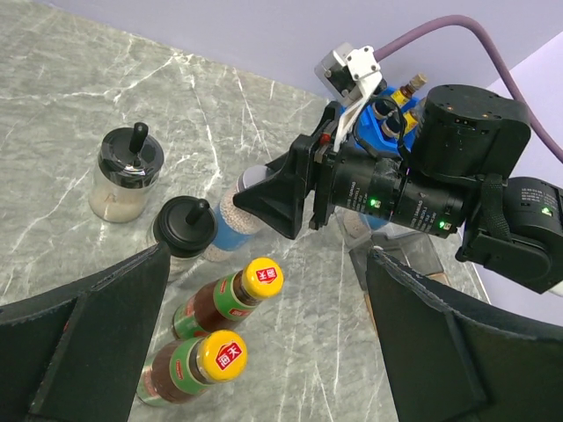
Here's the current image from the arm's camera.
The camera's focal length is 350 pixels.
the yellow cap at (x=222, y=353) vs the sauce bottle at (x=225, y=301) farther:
the sauce bottle
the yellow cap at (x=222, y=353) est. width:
1.2 inches
